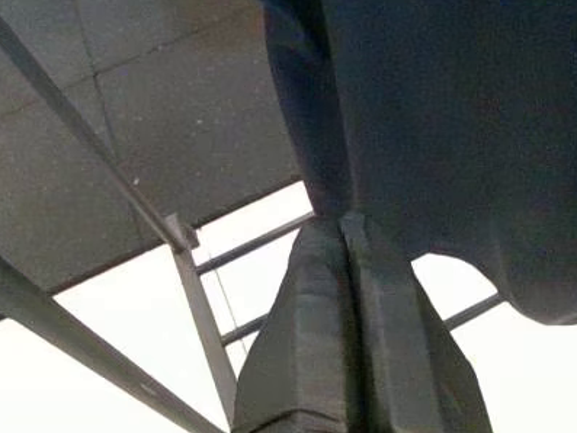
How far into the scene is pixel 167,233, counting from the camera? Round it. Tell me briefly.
Close to 79 centimetres.
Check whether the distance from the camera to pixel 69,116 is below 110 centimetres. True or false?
True.
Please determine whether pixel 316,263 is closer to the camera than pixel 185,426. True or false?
True.
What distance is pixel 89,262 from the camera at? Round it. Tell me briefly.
Approximately 99 centimetres.
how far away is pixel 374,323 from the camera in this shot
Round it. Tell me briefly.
I'd say 7 centimetres.
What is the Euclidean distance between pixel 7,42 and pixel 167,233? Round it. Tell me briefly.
approx 33 centimetres
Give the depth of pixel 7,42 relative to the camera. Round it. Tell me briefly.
Estimated at 55 centimetres.
